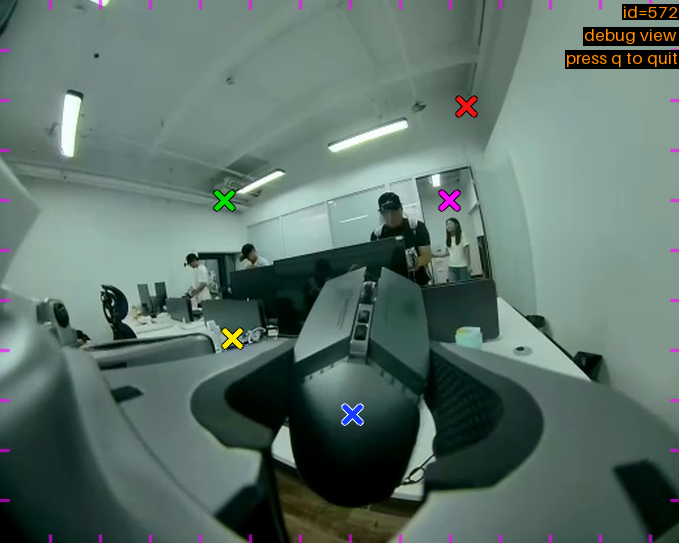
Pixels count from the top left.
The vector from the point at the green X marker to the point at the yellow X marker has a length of 4.08 m.
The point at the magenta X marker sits 2.88 m from the camera.
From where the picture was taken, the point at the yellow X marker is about 1.22 m away.
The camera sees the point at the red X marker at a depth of 2.17 m.
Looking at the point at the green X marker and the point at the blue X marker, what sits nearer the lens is the point at the blue X marker.
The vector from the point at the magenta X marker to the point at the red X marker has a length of 1.69 m.
